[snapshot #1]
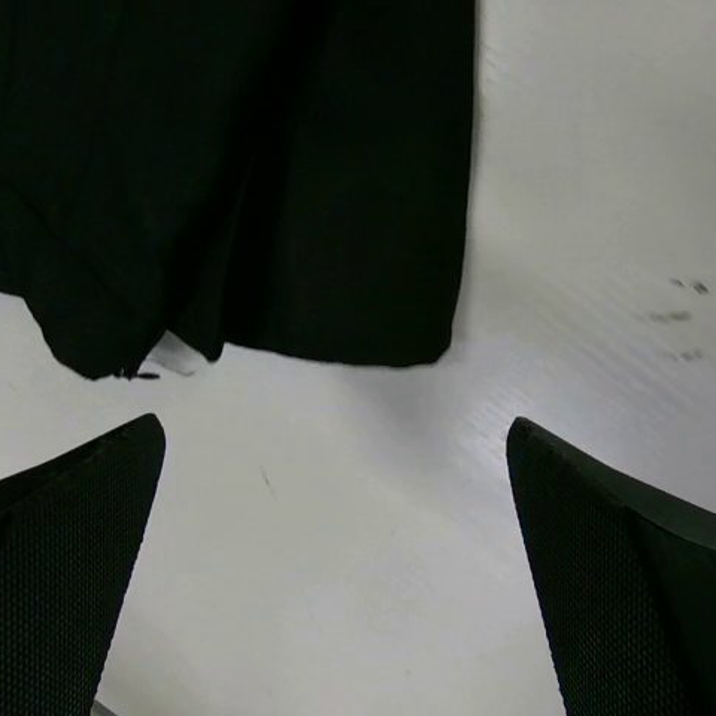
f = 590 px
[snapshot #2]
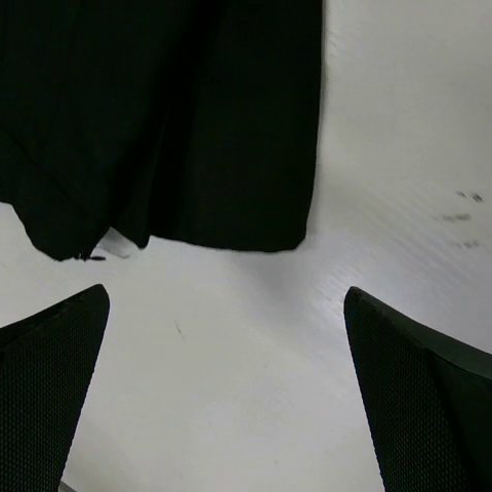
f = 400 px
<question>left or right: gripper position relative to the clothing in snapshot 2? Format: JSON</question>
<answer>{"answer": "right"}</answer>
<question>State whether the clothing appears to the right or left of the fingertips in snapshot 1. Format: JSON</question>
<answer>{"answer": "left"}</answer>
